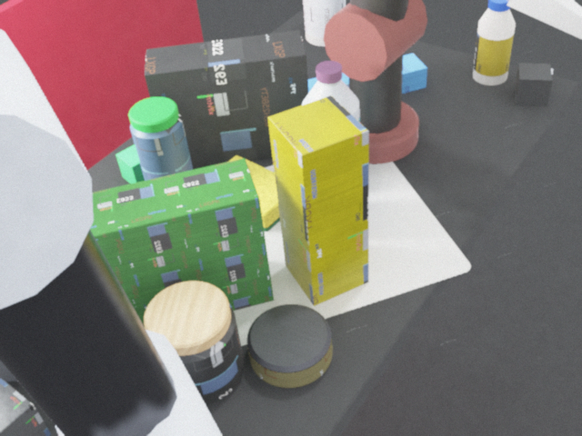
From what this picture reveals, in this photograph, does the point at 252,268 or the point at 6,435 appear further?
the point at 252,268

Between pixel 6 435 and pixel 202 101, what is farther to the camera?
pixel 202 101

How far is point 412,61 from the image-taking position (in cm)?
106.4

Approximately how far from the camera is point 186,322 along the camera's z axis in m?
0.652

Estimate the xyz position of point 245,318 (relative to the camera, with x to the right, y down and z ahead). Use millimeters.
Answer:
(-50, 109, 772)

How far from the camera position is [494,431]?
1574 millimetres

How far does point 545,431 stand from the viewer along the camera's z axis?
5.130ft

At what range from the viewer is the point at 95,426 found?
44.4 cm

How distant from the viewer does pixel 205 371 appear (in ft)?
2.152

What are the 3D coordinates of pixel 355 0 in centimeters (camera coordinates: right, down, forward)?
(7.5, -25.4, 82.7)

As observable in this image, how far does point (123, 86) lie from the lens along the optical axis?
1.364 m

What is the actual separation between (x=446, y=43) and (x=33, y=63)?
1.980 meters

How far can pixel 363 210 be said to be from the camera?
717mm

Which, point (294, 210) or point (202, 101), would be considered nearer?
point (294, 210)

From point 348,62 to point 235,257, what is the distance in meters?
0.298

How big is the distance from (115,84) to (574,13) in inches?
35.71

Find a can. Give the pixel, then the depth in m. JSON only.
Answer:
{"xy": [290, 345], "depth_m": 0.698}

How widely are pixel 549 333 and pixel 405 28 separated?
116.0 cm

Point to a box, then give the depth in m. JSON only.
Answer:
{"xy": [230, 91], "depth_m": 0.895}
